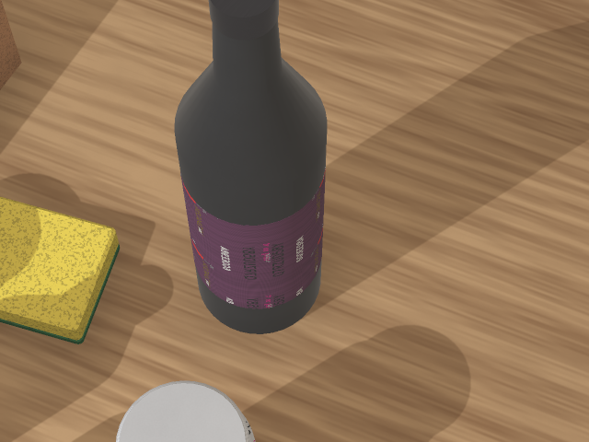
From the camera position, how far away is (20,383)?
2.707 ft

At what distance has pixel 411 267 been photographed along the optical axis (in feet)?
2.82

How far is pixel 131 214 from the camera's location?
0.88 meters

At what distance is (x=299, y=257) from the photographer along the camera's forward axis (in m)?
0.76

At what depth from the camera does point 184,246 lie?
0.86m

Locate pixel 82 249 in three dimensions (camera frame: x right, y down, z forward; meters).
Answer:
(-0.128, 0.017, 0.836)

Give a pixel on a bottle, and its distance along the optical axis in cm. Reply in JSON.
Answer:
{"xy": [253, 174], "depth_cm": 66.5}

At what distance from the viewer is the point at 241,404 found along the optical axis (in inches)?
32.26

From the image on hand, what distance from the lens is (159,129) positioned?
90.2 centimetres

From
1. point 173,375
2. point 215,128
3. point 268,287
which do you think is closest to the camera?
point 215,128

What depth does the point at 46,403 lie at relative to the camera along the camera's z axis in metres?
0.82

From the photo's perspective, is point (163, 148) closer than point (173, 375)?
No

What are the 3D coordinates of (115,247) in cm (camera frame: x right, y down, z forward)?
(-11.0, 1.6, 85.1)

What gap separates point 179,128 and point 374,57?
27.7cm

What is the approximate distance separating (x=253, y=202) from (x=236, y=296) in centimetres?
12.3

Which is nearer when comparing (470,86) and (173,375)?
(173,375)

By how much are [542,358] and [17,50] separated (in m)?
0.39
